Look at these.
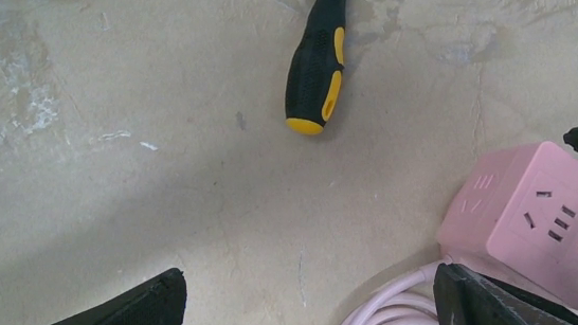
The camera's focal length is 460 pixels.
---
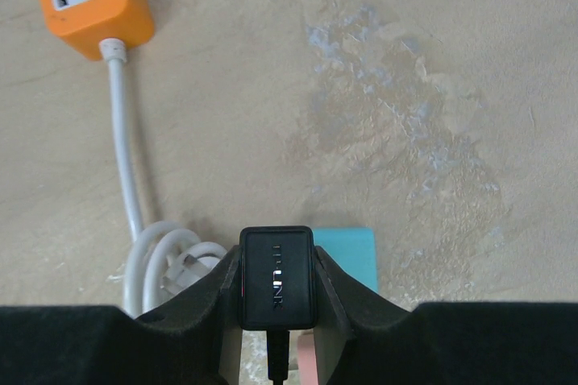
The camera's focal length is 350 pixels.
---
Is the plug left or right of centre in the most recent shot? left
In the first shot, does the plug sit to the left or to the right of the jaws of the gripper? right
